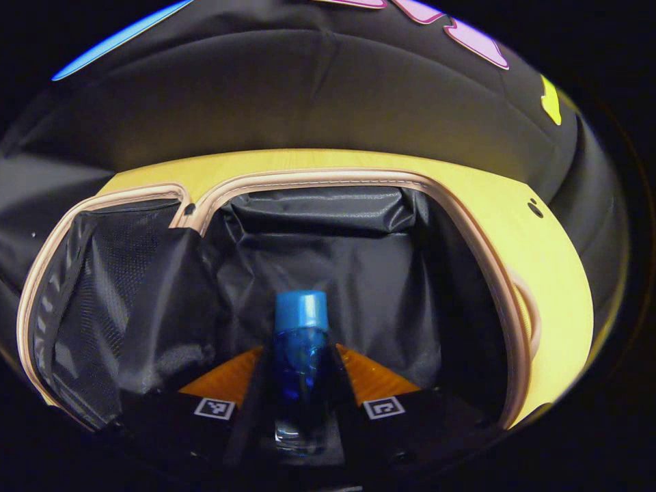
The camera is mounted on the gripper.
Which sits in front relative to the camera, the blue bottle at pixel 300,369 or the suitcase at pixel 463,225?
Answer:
The blue bottle
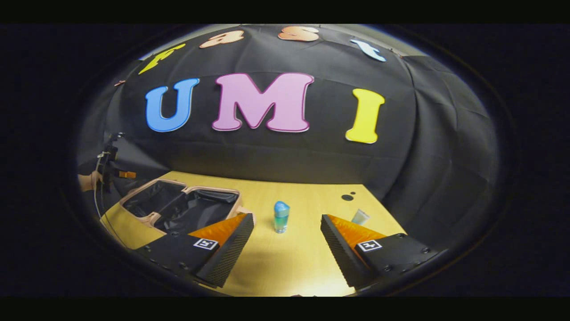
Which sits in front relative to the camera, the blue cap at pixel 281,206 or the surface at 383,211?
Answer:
The blue cap at pixel 281,206
